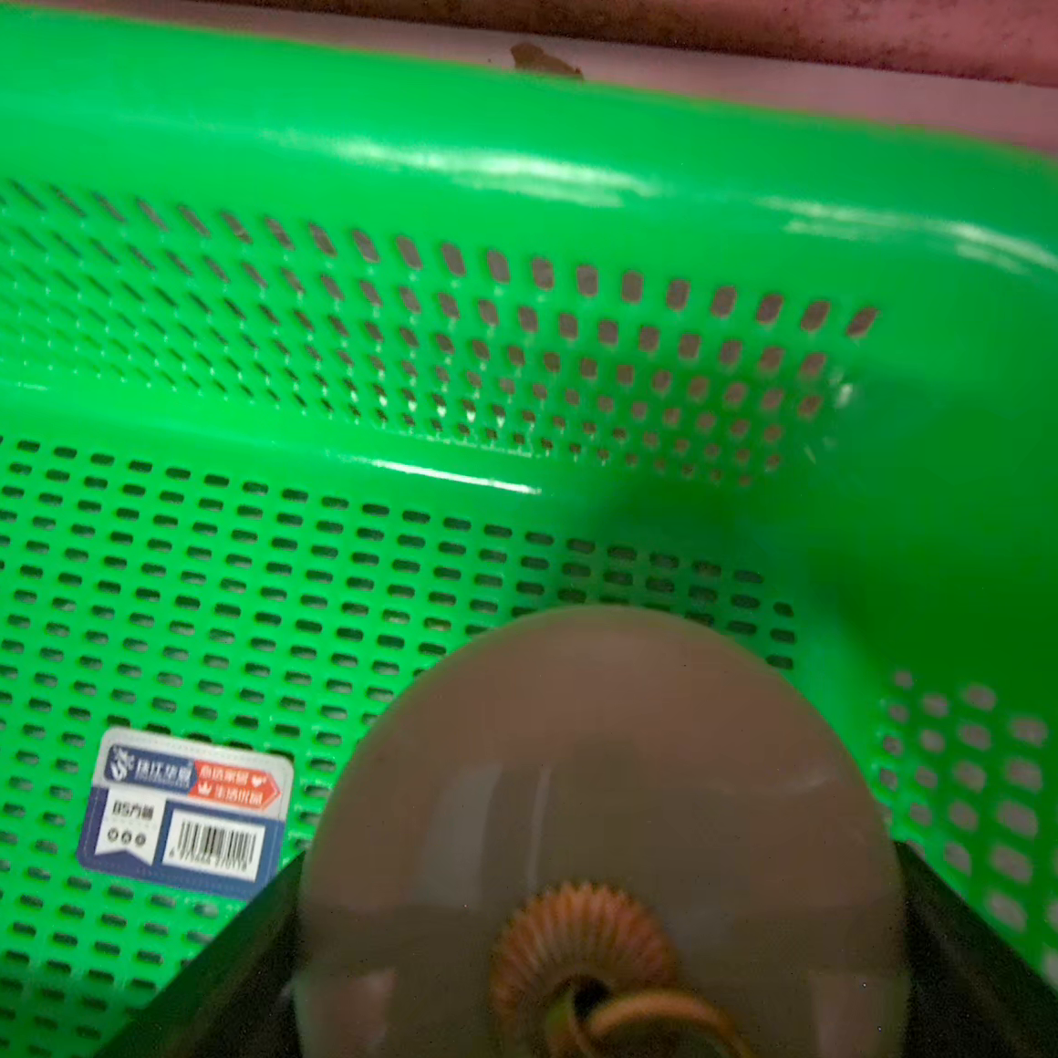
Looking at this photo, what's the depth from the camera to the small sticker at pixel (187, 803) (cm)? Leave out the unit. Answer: 16.6
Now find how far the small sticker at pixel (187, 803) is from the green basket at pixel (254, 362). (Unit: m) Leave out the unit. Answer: 0.112
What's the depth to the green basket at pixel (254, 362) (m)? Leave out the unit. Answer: 0.144
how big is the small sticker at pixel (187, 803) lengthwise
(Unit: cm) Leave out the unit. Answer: 5.5
